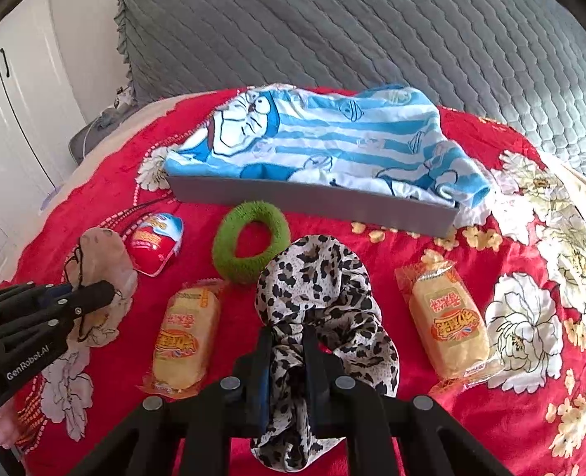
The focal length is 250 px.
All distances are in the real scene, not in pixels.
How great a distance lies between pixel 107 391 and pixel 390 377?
0.209 meters

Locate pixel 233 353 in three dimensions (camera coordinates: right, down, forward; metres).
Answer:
(-0.040, 0.077, 0.154)

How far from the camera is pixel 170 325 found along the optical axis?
0.503ft

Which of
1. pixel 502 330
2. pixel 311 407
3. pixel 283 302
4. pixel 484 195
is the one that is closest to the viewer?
pixel 311 407

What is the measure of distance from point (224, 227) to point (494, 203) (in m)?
0.289

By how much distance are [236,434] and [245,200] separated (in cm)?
21.8

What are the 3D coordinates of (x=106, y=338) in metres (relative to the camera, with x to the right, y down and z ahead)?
(-0.167, 0.084, 0.167)

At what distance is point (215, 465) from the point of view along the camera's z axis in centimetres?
3.8

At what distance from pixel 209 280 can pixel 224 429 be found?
15.9 cm

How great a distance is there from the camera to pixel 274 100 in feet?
1.218

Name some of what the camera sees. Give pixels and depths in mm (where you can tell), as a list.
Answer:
- grey tray (312, 199): 225 mm
- leopard-print scrunchie (324, 294): 118 mm
- blue striped cartoon garment (324, 141): 320 mm
- green scrunchie (250, 244): 219 mm
- red floral blanket (498, 413)
- red egg-shaped snack (157, 244): 204 mm

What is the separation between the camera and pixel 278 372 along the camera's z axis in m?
0.085

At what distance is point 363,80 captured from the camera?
0.499m

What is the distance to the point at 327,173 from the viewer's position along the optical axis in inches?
8.46

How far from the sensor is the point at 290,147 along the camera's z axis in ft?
1.044

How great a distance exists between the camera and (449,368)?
0.113 m

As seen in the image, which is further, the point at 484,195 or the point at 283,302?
the point at 484,195

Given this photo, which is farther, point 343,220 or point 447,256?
point 343,220
